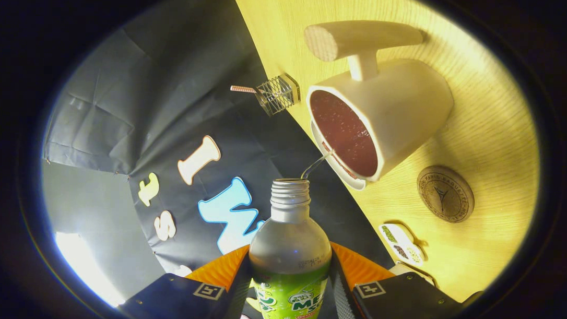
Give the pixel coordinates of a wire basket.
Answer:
[276,93]

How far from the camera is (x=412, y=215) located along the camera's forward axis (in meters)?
0.220

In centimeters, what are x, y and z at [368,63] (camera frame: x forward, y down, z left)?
(6.5, -5.7, -4.1)

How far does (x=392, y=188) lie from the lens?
0.254 m

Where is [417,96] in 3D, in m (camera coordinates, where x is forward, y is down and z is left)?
(0.070, -0.045, -0.076)

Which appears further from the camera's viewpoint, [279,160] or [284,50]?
[279,160]

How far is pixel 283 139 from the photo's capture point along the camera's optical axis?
691 mm

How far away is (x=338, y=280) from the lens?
0.078 metres

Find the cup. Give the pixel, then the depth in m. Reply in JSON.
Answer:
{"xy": [390, 123], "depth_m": 0.070}

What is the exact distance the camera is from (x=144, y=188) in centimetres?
90.8

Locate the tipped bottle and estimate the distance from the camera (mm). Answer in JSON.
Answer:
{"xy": [290, 258], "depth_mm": 91}

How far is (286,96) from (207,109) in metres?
0.616

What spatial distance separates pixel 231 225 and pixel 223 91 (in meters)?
0.782

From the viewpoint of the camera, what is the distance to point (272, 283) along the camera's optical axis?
8.8cm

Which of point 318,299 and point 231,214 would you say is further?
point 231,214

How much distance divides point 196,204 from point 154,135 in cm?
63.0

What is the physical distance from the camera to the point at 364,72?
70 millimetres

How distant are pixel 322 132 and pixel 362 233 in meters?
0.563

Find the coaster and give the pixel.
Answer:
[445, 193]

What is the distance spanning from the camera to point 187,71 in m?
0.733

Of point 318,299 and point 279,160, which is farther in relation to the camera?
point 279,160
